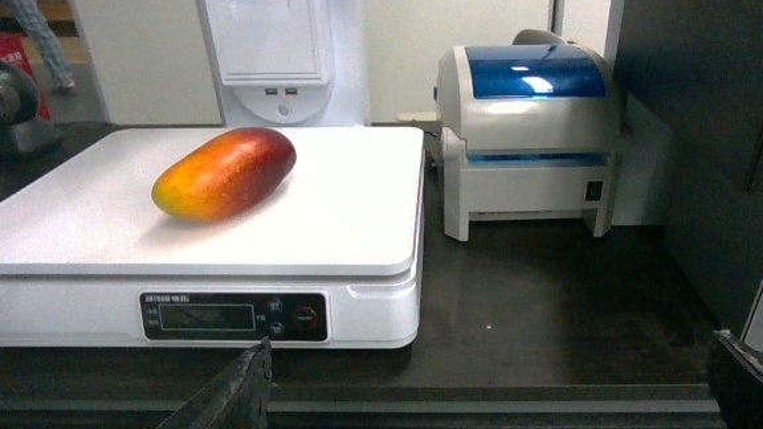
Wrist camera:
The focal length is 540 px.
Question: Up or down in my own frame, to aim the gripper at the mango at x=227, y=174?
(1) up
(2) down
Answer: 2

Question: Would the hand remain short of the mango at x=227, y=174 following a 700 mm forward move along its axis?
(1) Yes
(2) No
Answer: 2

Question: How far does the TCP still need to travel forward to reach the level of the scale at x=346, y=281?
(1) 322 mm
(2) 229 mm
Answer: 2

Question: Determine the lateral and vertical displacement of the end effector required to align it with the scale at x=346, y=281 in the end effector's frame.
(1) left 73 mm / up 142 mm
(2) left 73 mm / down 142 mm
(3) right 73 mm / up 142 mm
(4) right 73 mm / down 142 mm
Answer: 2

